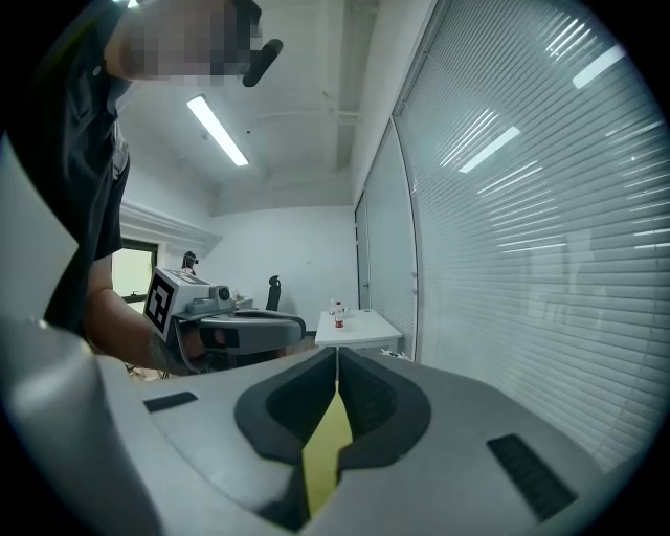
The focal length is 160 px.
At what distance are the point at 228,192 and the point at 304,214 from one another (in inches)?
72.30

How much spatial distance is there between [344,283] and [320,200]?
5.422ft

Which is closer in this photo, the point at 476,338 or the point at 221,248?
the point at 476,338

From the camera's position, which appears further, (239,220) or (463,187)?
(239,220)

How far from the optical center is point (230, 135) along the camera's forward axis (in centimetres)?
131.6

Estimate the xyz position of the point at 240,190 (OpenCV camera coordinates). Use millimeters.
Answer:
(-2050, -1689, 2867)

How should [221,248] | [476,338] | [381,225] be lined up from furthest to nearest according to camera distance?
[221,248] → [381,225] → [476,338]

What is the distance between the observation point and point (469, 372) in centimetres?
43.8

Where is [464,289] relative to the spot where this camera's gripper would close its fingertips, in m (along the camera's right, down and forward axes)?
(0.500, 0.025, 0.408)

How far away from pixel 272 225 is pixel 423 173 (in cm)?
275.9

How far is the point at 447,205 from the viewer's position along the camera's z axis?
576 millimetres

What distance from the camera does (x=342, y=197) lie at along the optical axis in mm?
2930

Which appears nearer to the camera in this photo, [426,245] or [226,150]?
[426,245]

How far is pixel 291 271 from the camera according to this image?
2.856 metres

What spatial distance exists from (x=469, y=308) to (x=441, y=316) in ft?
0.618

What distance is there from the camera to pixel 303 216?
9.484ft

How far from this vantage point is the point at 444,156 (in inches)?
20.75

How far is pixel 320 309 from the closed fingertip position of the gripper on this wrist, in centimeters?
286.0

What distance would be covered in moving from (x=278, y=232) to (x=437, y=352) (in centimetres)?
293.3

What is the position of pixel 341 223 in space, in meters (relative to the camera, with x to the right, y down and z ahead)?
(0.097, -0.861, 2.910)

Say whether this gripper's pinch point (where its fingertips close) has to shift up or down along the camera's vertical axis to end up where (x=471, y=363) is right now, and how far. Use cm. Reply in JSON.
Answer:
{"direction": "down", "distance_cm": 30.4}

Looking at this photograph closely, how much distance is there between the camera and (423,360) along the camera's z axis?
779 millimetres

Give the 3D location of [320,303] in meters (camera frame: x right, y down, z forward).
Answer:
(-0.290, 0.624, 2.868)

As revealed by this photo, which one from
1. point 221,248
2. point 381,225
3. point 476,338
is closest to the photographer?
point 476,338

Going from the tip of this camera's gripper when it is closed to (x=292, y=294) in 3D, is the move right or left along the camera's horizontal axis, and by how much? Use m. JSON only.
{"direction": "left", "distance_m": 0.806}

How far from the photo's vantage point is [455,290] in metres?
0.563

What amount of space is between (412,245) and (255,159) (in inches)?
122.90
